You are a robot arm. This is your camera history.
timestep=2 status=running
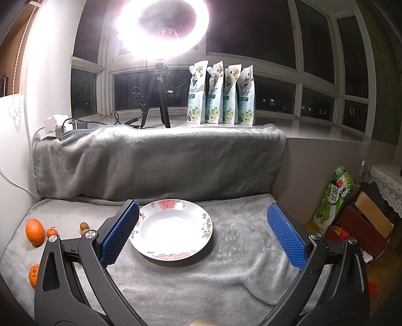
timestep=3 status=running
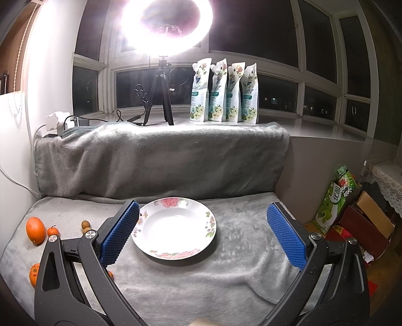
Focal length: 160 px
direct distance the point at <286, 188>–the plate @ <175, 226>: 15 in
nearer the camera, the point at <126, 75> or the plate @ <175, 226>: the plate @ <175, 226>
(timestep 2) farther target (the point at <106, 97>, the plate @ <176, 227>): the point at <106, 97>
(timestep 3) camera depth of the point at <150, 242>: 10 in
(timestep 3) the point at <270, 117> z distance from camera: 45 in
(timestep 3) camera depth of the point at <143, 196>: 16 in
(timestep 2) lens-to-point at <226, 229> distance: 13 in
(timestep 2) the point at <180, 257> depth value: 9 in
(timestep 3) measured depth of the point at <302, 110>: 45 in
